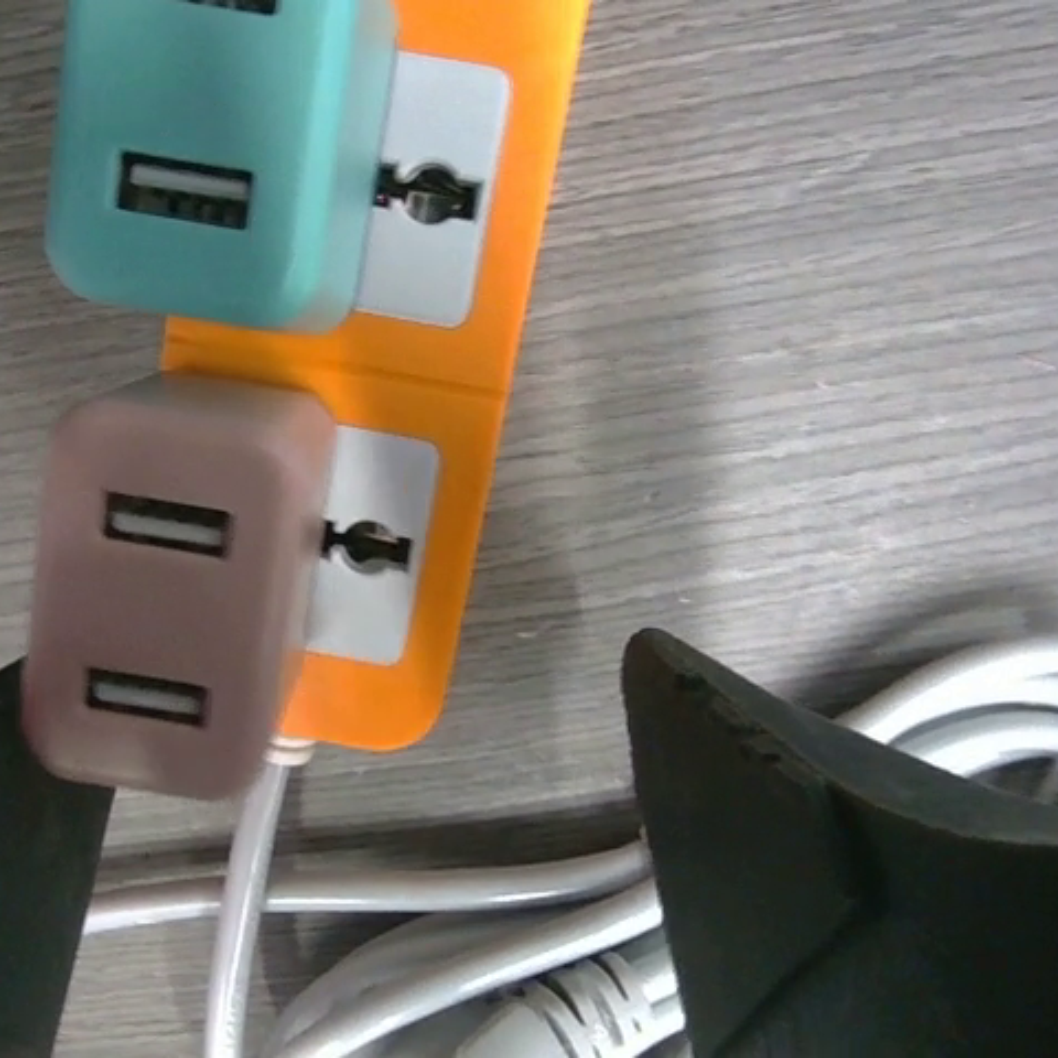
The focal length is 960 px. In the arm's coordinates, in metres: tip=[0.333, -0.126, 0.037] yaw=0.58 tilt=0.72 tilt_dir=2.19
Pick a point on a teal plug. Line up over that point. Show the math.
Teal plug: pixel (223, 93)
Where the gripper would land: (373, 649)
Gap right in the picture ≈ -0.011 m
Gap up in the picture ≈ 0.066 m
Picture right, in the arm's axes = (cos(yaw), sin(yaw)) = (cos(0.58), sin(0.58)) = (0.836, 0.548)
Picture up, in the arm's axes = (-sin(yaw), cos(yaw)) = (-0.548, 0.836)
Move = gap right * picture right + gap up * picture up = -0.011 * (0.836, 0.548) + 0.066 * (-0.548, 0.836) = (-0.045, 0.049) m
Goal = tip + move = (0.333, -0.126) + (-0.045, 0.049) = (0.288, -0.077) m
Length of the move = sqrt((-0.045)^2 + 0.049^2) = 0.067 m
Lined up before moving (within 0.02 m)? 0.067 >= 0.02, so no
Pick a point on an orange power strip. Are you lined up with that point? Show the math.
Orange power strip: pixel (413, 380)
Where the gripper would land: (373, 649)
Gap right in the picture ≈ 0.006 m
Gap up in the picture ≈ 0.042 m
Picture right, in the arm's axes = (cos(yaw), sin(yaw)) = (cos(0.58), sin(0.58)) = (0.836, 0.548)
Picture up, in the arm's axes = (-sin(yaw), cos(yaw)) = (-0.548, 0.836)
Move = gap right * picture right + gap up * picture up = 0.006 * (0.836, 0.548) + 0.042 * (-0.548, 0.836) = (-0.018, 0.038) m
Goal = tip + move = (0.333, -0.126) + (-0.018, 0.038) = (0.315, -0.088) m
Length of the move = sqrt((-0.018)^2 + 0.038^2) = 0.042 m
Lined up (within 0.02 m)? 0.042 >= 0.02, so no
